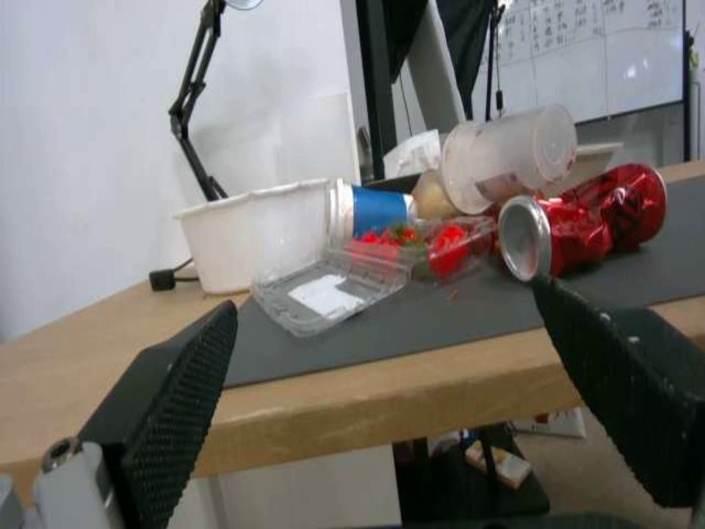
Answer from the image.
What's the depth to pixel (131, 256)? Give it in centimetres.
That's 84.8cm.

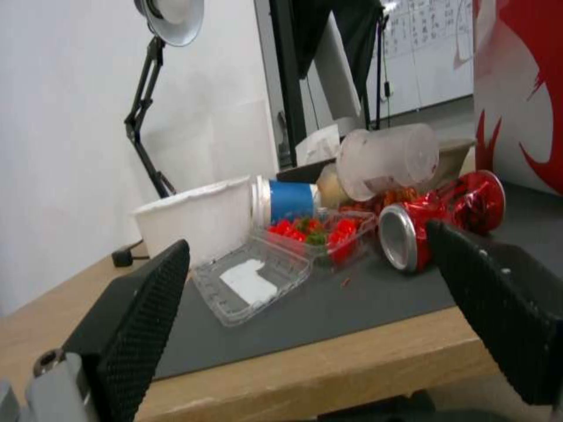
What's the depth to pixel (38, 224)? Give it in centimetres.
That's 83.8cm.

